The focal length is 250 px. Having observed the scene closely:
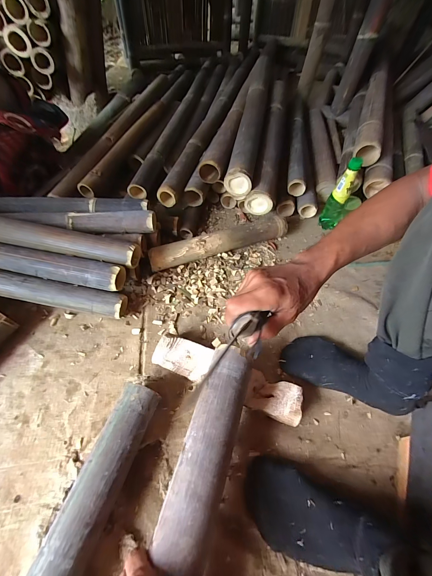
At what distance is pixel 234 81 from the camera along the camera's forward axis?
1.214 meters

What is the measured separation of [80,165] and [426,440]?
1071 millimetres

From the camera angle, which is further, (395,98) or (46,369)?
(395,98)

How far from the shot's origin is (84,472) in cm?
40.0

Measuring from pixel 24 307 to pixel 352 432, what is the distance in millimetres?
776

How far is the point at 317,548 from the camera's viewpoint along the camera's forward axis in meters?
0.392

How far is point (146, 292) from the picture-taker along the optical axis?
0.648 metres

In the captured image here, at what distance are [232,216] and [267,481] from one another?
67.5cm

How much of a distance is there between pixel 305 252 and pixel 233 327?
0.517 ft

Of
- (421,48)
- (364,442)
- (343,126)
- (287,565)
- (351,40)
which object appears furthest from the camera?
(351,40)

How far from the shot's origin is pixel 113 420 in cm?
44.0

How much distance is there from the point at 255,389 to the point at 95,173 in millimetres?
753

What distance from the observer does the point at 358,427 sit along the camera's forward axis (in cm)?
50.9

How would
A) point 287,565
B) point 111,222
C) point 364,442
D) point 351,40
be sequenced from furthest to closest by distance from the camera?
point 351,40
point 111,222
point 364,442
point 287,565

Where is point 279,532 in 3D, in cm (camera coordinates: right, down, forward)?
(9.4, 36.9, 40.6)

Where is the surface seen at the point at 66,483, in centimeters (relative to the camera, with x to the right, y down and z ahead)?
(-25.6, 33.2, 44.0)

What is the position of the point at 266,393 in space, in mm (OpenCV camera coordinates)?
(99, 208, 520)

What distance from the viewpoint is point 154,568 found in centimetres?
31.8

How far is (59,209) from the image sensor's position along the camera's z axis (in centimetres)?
65.9

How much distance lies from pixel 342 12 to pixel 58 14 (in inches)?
55.88

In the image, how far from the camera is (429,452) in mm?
440

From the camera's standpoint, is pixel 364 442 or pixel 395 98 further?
pixel 395 98

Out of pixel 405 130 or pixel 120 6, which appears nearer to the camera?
pixel 405 130
